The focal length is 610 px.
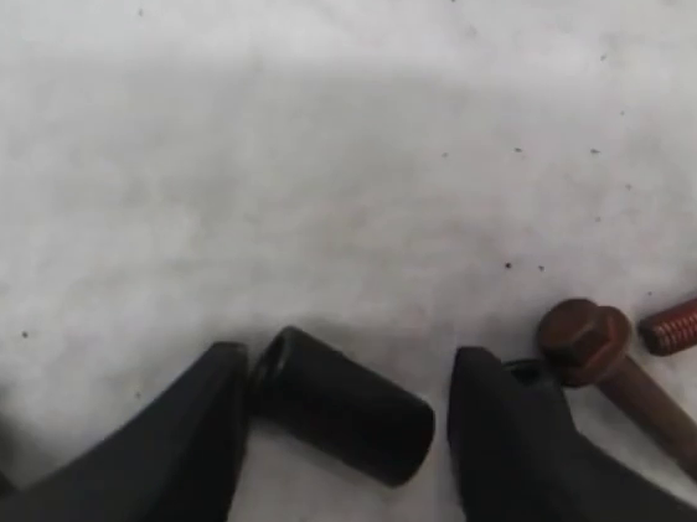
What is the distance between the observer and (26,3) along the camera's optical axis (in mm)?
106

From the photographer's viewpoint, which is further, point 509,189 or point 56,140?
point 509,189

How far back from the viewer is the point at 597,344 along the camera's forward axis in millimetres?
124

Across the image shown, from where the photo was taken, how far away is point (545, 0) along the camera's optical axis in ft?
0.434

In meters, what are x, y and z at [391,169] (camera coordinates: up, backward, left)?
(0.019, -0.125, -0.009)

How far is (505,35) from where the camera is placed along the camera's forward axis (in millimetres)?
130

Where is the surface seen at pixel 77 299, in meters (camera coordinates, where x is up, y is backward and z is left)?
(-0.007, -0.111, 0.049)

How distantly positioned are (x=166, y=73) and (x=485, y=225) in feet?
0.234

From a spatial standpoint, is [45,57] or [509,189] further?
[509,189]

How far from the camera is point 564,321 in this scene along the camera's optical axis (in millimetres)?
129

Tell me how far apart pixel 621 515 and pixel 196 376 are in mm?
63

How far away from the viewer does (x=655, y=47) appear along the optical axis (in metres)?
0.140

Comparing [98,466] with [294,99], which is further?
[294,99]

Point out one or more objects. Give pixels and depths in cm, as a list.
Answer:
- black sleeve (342, 407): 11.2 cm
- bolt (586, 341): 12.4 cm
- white cloth (316, 141): 12.1 cm

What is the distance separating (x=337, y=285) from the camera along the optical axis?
0.124 metres

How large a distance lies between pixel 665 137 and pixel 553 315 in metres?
0.051

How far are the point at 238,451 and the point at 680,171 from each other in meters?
0.116

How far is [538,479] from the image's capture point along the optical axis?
0.255 feet
